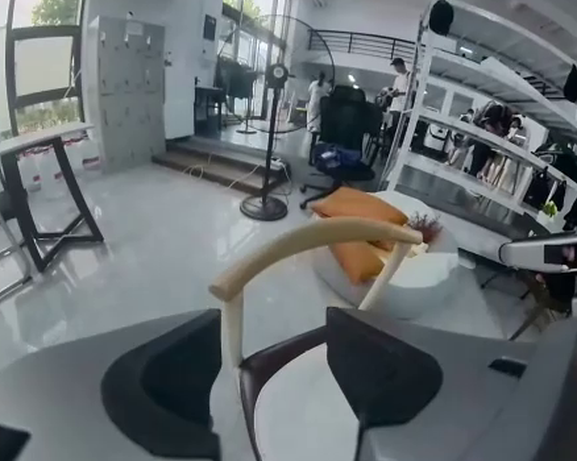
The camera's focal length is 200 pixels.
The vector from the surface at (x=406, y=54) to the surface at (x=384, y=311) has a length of 28 feet.
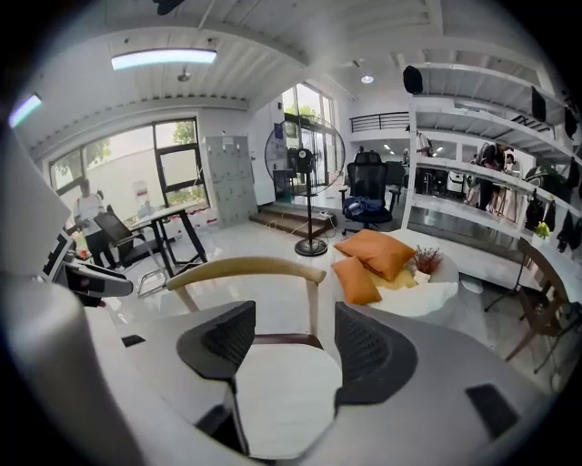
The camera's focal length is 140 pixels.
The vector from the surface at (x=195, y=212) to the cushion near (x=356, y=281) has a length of 10 feet.
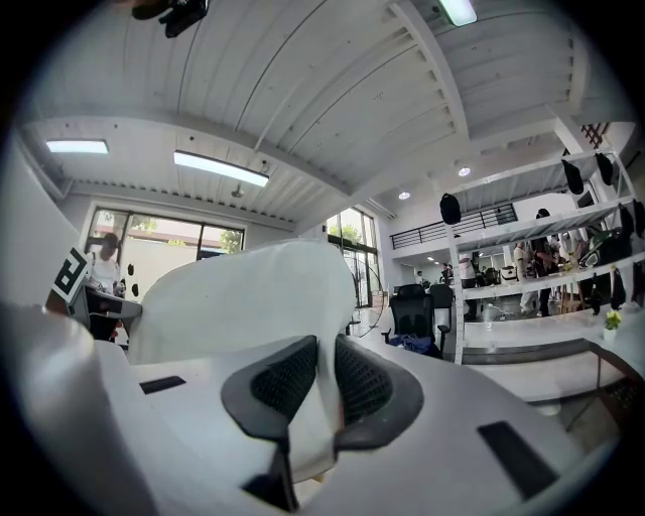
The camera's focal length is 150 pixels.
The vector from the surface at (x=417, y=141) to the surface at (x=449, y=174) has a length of 16 feet.
